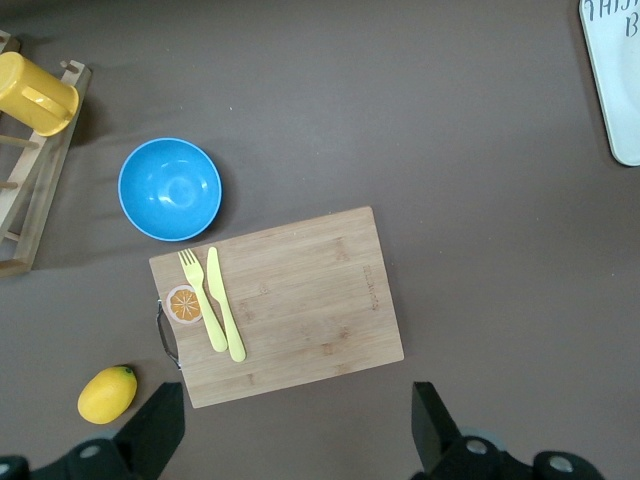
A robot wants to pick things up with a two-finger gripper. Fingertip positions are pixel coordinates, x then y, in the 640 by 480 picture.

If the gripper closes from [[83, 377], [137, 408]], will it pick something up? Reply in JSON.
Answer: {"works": true}

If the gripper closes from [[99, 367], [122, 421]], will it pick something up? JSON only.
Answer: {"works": true}

